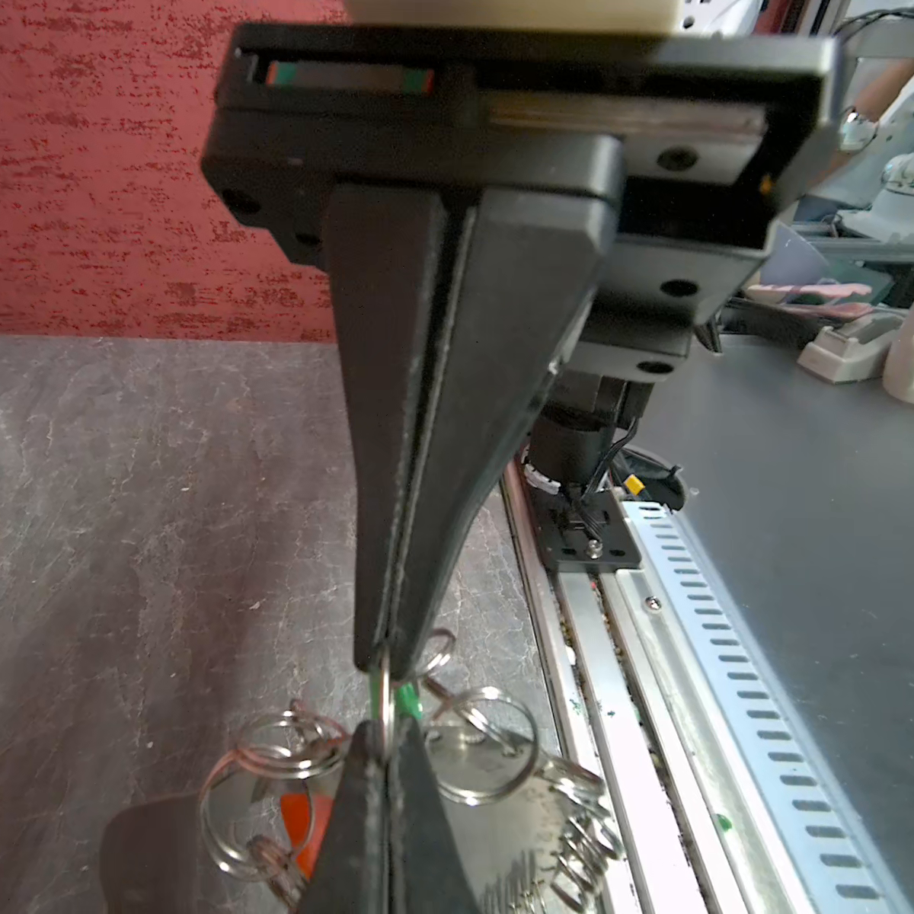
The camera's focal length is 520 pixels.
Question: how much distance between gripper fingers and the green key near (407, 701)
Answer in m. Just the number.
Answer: 0.010

